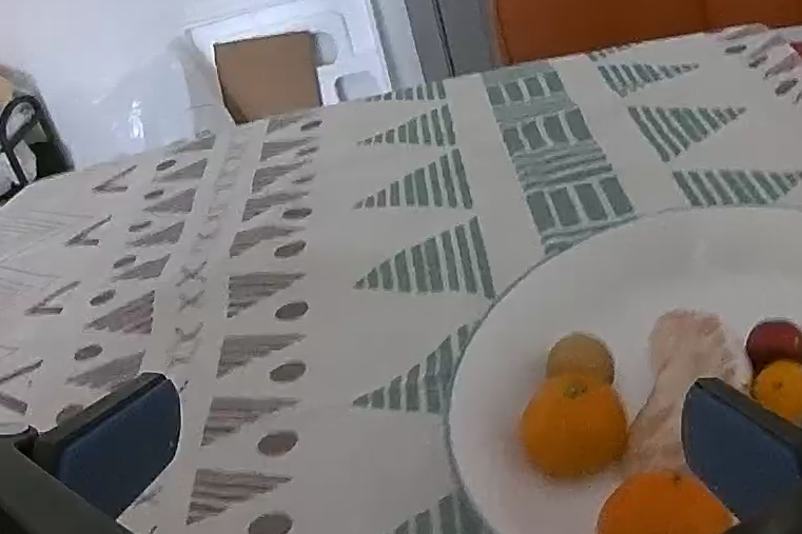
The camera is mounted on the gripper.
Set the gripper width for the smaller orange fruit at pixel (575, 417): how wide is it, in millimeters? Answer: 38 millimeters or so.
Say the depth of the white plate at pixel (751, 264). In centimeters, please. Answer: Its depth is about 32.8 centimeters.
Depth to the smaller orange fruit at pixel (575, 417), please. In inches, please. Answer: Maybe 10.5 inches.
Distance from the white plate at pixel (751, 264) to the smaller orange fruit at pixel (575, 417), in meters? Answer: roughly 0.120 meters
